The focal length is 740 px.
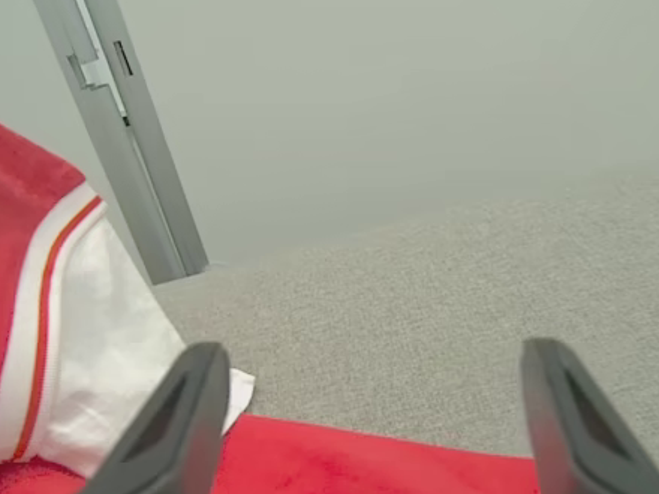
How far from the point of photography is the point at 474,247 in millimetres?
465

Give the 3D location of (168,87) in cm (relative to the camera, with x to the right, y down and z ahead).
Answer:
(-16.7, -16.5, 79.1)

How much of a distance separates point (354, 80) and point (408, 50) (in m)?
0.06

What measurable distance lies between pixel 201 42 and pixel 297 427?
559 mm

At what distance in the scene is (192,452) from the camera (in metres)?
0.09

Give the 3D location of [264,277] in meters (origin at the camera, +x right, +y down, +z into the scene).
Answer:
(-0.043, 0.022, 0.497)

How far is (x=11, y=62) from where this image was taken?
75.9 centimetres

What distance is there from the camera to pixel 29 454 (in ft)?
0.88

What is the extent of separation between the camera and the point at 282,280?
0.48 metres

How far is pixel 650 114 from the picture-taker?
83.1cm

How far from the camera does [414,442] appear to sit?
294 millimetres

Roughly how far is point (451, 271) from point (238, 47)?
439 millimetres

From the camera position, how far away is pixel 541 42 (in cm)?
79.5

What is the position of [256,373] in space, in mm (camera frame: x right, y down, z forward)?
(-37, 66, 377)

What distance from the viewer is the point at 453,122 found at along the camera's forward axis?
2.695ft
